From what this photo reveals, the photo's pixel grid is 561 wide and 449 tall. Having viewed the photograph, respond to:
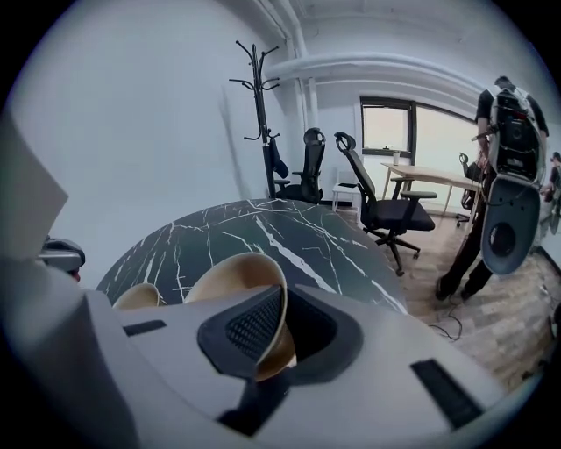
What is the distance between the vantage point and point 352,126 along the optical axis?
154.3 centimetres

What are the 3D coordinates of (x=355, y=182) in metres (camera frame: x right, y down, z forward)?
(1.095, -0.572, 1.822)

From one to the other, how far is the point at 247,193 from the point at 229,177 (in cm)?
26.9

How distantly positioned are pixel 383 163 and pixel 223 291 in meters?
2.28

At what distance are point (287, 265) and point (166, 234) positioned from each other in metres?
0.48

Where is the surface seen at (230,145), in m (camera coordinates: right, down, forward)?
(-0.438, -0.613, 0.942)

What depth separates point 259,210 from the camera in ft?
1.59

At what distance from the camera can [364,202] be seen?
1029mm

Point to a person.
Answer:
(483, 107)

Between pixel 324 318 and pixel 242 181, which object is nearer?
pixel 324 318

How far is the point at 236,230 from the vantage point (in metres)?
0.38

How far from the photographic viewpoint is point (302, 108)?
4.937 feet

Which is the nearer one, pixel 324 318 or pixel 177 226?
pixel 324 318

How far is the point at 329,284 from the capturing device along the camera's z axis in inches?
7.52

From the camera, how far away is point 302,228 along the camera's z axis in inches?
13.68

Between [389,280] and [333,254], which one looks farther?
[333,254]

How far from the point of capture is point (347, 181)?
1864 millimetres

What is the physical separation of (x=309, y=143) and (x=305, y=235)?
108.7 centimetres
